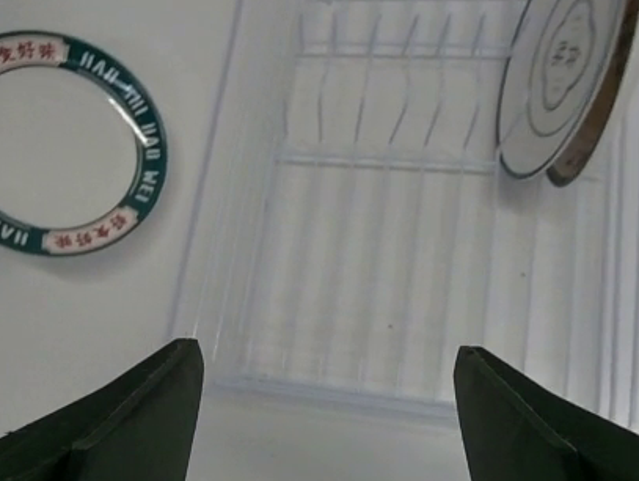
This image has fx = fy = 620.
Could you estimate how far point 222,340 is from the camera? 52.5 cm
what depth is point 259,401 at 50.1 cm
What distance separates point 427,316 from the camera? 49.1 cm
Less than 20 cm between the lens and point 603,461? yep
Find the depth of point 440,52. 56.7 cm
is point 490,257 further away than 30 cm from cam yep
